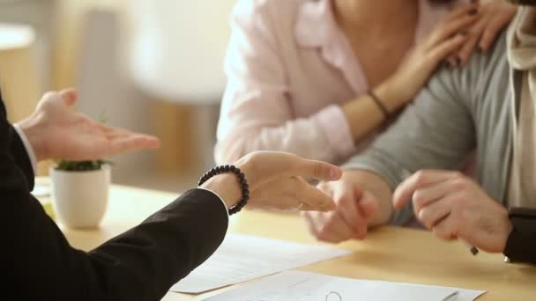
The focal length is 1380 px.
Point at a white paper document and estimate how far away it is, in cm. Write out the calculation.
Position in the image: (251, 261)
Opposite edges: (170, 289), (348, 251)
Apparent size = sqrt((348 - 170)**2 + (289 - 251)**2) = 182 px
Actual size ~ 25.2 cm
Distance = focal length * actual size / apparent size = 1380 * 25.2 / 182 = 191.1 cm
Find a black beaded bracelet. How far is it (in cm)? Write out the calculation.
Position in the image: (240, 180)
Opposite edges: (213, 167), (247, 203)
Apparent size = sqrt((247 - 213)**2 + (203 - 167)**2) = 50 px
Actual size ~ 6.2 cm
Distance = focal length * actual size / apparent size = 1380 * 6.2 / 50 = 171.1 cm
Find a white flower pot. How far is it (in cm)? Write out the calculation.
Position in the image: (80, 196)
Opposite edges: (63, 223), (104, 166)
Apparent size = sqrt((104 - 63)**2 + (223 - 166)**2) = 70 px
Actual size ~ 10.7 cm
Distance = focal length * actual size / apparent size = 1380 * 10.7 / 70 = 210.9 cm
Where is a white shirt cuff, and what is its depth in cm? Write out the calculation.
Position in the image: (27, 147)
Opposite edges: (17, 124), (36, 173)
Apparent size = sqrt((36 - 17)**2 + (173 - 124)**2) = 53 px
Actual size ~ 7.7 cm
Distance = focal length * actual size / apparent size = 1380 * 7.7 / 53 = 200.5 cm
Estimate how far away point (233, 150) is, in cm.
230.9
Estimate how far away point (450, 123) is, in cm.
222.9
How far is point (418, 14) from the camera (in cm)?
242.5
